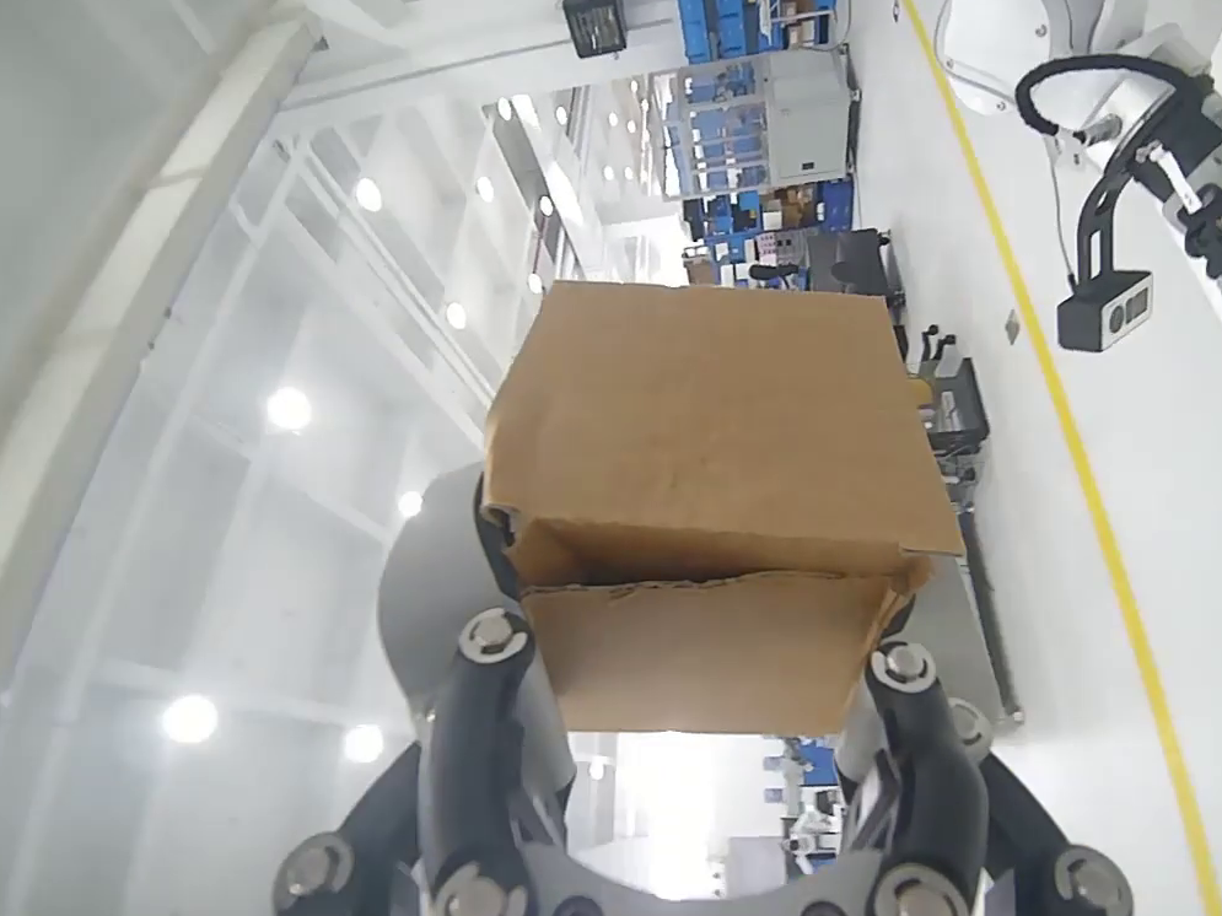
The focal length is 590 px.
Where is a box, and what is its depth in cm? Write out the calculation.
Pixel: (716, 485)
Endpoints: (485, 504), (952, 514)
Size in the image = sqrt((952 - 485)^2 + (514 - 504)^2) = 467 px
True size: about 7.9 cm
Depth = focal length * true size / size in the image = 590 * 7.9 / 467 = 10.0 cm
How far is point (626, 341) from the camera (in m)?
0.13
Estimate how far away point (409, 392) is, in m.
6.90
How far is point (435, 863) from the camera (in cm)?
6.4
